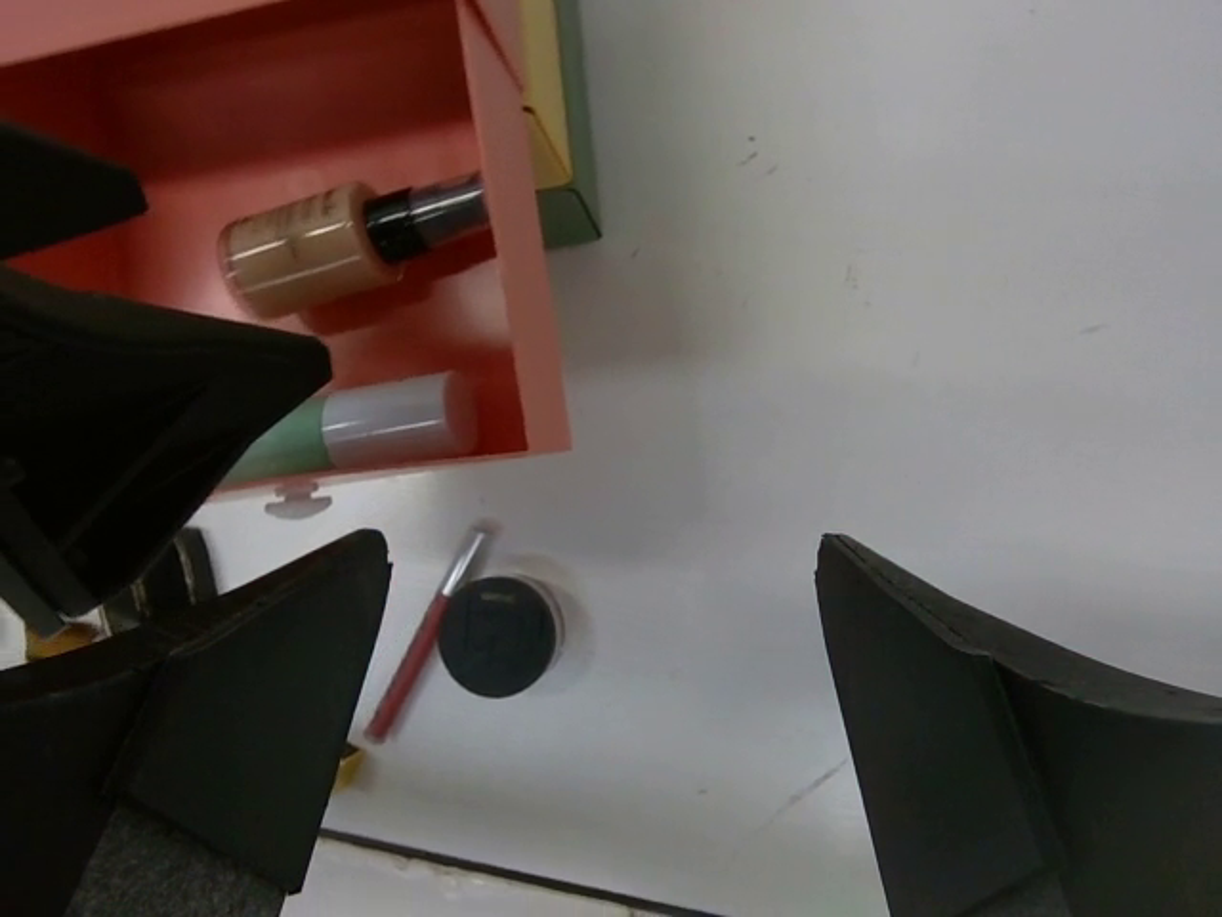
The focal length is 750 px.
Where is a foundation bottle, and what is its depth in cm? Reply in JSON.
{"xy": [337, 243], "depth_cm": 24.8}
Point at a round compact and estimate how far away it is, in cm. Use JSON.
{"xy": [503, 629], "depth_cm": 38.5}
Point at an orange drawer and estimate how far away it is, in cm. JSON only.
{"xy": [252, 109], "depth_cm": 28.1}
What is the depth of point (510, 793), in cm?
40.4
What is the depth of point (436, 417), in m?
0.247
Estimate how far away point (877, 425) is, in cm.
38.7
